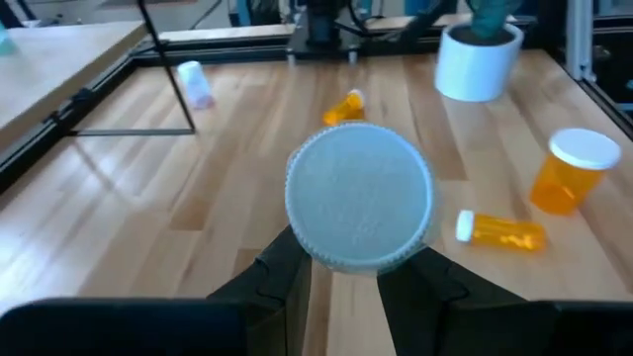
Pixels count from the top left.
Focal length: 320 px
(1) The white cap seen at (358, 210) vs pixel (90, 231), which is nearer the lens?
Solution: The white cap seen at (358, 210)
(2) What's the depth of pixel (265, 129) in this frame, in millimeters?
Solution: About 437 mm
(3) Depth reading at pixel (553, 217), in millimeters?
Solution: About 293 mm
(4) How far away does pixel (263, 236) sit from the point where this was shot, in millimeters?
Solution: About 309 mm
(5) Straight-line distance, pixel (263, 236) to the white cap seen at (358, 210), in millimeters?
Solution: About 257 mm
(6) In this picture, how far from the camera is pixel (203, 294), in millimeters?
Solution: About 272 mm
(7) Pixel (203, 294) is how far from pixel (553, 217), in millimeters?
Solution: About 322 mm
